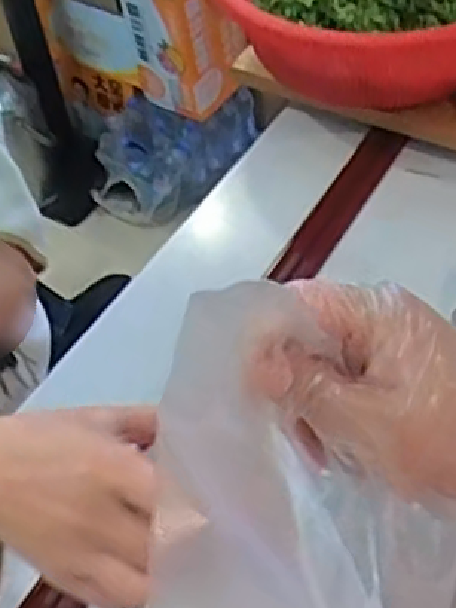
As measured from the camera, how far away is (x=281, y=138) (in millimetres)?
814

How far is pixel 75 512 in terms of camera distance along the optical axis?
15.89 inches

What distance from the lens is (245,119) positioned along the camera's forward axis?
5.709ft

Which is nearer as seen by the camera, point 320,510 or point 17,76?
point 320,510

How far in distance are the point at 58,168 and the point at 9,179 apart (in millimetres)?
1028

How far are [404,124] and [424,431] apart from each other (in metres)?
0.497

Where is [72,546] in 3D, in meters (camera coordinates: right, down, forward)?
(-0.071, 0.109, 0.408)

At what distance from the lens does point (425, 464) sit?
12.97 inches

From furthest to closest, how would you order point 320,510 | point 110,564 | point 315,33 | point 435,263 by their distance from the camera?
point 435,263 → point 315,33 → point 110,564 → point 320,510

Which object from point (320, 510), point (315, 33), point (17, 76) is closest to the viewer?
point (320, 510)

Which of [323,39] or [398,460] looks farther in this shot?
[323,39]

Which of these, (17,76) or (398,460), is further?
(17,76)

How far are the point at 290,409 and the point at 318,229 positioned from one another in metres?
0.461

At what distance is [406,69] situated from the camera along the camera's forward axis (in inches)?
26.47

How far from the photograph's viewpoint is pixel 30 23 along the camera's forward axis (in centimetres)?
154.7

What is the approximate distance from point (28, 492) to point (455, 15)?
0.590 metres

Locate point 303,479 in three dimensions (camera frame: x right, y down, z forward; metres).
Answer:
(0.029, 0.065, 0.330)

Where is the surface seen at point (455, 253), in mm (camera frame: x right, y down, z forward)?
(192, -43, 720)

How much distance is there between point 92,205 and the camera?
1777mm

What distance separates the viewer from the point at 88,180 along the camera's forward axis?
1.750 m

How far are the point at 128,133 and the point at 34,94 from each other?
19.5cm

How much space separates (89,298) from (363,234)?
0.925m

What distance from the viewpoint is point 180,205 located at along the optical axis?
177.8 centimetres
